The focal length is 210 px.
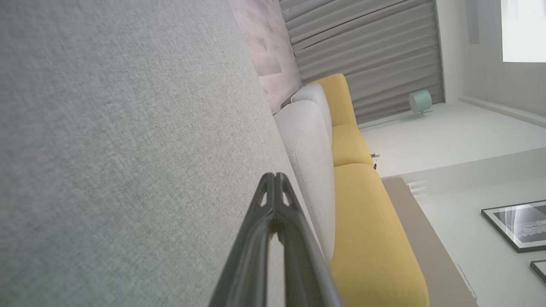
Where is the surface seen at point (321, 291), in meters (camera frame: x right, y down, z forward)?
(0.012, 0.032, 0.051)

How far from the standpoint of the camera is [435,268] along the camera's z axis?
3.377 ft

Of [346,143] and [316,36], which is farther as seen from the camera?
[316,36]

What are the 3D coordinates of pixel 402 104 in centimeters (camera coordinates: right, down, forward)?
(214.3, -96.8, 338.8)

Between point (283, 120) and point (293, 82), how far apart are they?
6.647ft

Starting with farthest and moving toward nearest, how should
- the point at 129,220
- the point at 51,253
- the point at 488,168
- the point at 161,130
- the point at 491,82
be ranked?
the point at 491,82 → the point at 488,168 → the point at 161,130 → the point at 129,220 → the point at 51,253

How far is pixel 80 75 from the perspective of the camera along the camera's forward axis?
0.113 meters

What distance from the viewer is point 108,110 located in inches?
4.86

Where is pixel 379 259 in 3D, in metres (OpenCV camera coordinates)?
(0.439, 0.402, 0.850)

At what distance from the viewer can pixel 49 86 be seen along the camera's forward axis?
9.9cm

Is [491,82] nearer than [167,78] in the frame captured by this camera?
No

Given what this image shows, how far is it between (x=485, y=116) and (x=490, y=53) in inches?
33.51

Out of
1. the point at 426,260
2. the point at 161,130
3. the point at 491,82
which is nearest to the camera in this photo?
the point at 161,130

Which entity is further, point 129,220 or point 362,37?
point 362,37

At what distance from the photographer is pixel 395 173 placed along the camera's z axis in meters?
1.924

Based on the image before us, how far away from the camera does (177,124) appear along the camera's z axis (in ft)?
0.557

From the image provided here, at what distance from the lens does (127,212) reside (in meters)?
0.122

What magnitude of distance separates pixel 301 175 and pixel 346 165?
1176 mm

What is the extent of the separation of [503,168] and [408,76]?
210.2 centimetres

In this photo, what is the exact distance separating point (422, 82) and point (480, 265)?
294.9 centimetres

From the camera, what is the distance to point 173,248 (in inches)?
5.66

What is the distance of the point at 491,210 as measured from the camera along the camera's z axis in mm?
1497

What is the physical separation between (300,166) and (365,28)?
11.160 feet
